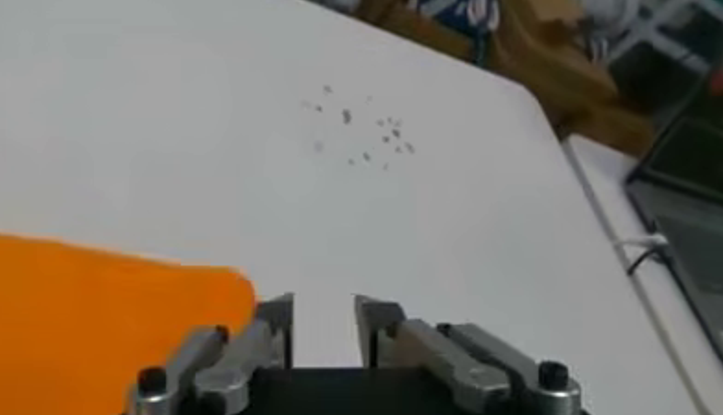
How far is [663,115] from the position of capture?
2.439m

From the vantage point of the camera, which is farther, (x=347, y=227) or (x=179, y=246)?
(x=347, y=227)

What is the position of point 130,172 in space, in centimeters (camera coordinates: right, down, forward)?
(-14.3, -2.1, 36.1)

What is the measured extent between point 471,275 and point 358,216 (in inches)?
4.39

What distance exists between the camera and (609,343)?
57.8cm

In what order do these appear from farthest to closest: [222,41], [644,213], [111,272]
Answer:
1. [644,213]
2. [222,41]
3. [111,272]

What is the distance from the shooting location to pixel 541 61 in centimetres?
208.1

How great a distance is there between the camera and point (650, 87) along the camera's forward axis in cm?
239.3

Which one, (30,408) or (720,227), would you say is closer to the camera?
(30,408)

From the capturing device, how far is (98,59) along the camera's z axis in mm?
394

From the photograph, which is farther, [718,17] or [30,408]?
[718,17]

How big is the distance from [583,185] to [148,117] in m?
0.539

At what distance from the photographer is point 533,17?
2.033 m

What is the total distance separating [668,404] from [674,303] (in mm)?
139

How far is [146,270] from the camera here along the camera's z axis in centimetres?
33.2

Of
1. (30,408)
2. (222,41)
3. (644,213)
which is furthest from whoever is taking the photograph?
(644,213)

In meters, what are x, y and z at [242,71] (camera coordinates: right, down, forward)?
(-0.097, -0.111, 0.480)

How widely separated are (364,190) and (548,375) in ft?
1.070

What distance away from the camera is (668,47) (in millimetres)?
2294

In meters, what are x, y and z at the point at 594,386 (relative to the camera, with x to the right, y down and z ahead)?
(0.191, 0.147, 0.528)

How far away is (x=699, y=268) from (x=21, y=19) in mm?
741

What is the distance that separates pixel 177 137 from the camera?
0.401 metres

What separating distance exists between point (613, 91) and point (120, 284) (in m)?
2.248
